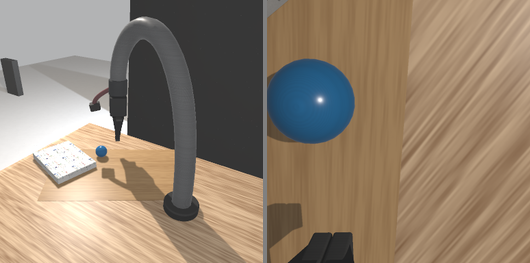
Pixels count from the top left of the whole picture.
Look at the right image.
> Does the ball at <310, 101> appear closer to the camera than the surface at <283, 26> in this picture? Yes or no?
Yes
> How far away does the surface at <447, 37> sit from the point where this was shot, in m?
Roughly 0.145 m
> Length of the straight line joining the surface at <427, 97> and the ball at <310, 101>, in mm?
Roughly 65 mm
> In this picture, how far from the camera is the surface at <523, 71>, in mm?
Roughly 149 mm
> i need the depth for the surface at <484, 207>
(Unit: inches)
Roughly 6.5 in
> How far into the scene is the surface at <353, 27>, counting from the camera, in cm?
Roughly 14.4 cm
